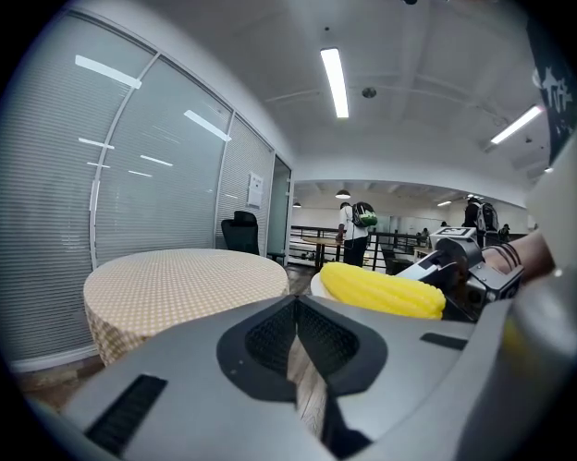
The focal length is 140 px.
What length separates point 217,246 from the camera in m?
1.428

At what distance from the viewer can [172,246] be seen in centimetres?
96.3

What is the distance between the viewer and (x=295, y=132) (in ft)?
9.649

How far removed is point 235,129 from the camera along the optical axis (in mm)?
1417

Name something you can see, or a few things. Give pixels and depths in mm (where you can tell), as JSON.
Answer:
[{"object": "corn", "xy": [382, 290]}, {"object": "table", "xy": [178, 273], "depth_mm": 503}]

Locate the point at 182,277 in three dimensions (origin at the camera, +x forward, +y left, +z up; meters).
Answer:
(0.481, 0.435, -0.195)

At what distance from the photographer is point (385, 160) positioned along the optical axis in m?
2.341

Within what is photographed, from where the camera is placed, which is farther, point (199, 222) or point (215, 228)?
point (215, 228)

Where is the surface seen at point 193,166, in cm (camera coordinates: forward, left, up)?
(105.8, 85.8, 57.4)

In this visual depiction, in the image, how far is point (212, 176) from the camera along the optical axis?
126.6cm

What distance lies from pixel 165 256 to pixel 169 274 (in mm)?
339

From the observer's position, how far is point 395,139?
217.6cm

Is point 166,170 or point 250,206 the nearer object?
point 166,170

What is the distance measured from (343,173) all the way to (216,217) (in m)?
2.578

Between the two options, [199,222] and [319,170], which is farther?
[319,170]

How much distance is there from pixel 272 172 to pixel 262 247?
1.300 m

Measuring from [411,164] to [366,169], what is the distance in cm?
95.8

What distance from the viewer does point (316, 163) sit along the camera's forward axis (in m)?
2.937
